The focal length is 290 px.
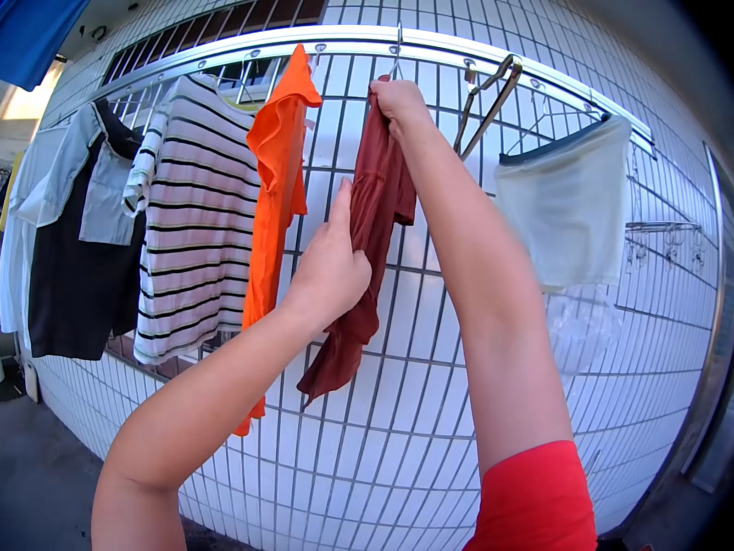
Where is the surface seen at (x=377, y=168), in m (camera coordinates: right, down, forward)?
(0.013, -0.116, 0.293)

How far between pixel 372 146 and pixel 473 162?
1.924 feet

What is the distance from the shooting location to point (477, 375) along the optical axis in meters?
0.211

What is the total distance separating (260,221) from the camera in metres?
0.281

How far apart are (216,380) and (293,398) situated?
71.6cm

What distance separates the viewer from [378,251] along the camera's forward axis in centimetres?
54.8

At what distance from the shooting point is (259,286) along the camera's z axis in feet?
0.930

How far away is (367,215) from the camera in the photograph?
0.965 ft

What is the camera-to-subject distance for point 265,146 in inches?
9.44

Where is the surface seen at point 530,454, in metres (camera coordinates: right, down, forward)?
(0.113, 0.116, 0.137)

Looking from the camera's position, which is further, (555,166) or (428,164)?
(555,166)

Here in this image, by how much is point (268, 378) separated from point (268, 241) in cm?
15.0

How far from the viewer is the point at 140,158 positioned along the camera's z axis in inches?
10.15

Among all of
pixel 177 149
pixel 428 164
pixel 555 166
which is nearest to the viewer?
pixel 428 164

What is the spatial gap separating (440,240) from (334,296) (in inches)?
4.29

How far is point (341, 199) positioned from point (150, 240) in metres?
0.277

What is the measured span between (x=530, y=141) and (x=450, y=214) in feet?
2.469

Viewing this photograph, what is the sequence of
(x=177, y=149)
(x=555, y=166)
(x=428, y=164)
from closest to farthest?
(x=428, y=164) → (x=177, y=149) → (x=555, y=166)

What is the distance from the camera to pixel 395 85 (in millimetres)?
276

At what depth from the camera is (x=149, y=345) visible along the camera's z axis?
32.7cm

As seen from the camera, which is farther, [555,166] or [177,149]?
[555,166]

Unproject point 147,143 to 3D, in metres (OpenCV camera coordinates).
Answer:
(-0.282, -0.179, 0.260)

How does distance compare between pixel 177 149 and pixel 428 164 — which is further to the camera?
pixel 177 149
